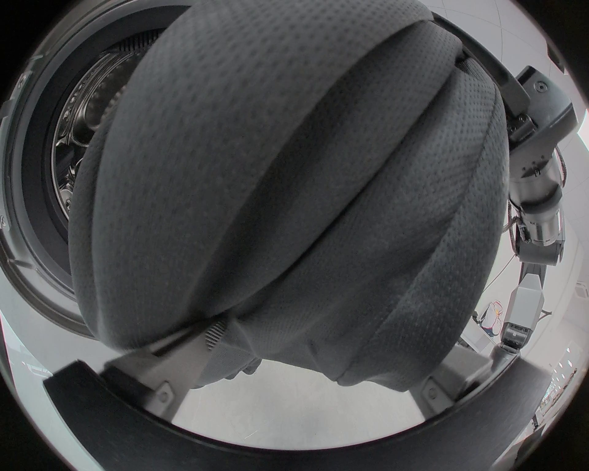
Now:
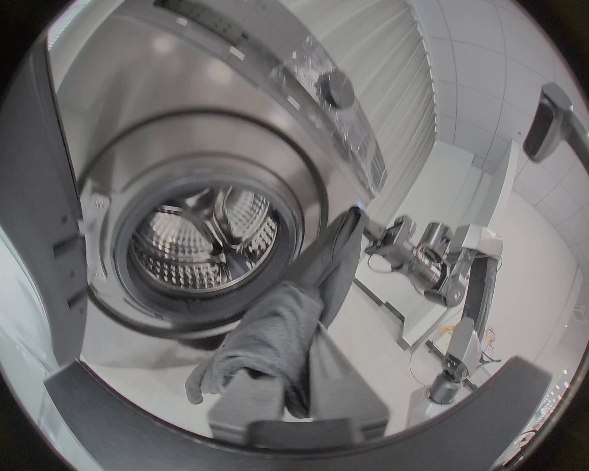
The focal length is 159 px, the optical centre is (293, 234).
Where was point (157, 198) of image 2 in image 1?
moved
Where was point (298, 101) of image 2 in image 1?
out of view
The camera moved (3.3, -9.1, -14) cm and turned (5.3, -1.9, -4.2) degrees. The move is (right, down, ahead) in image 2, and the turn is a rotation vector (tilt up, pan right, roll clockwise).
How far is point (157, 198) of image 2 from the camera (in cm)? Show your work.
Same point in image 1: it moved, so can't triangulate
Depth ≈ 14.3 cm
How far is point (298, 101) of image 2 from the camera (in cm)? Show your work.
Same point in image 1: out of view, so can't triangulate
Depth ≈ 16.1 cm
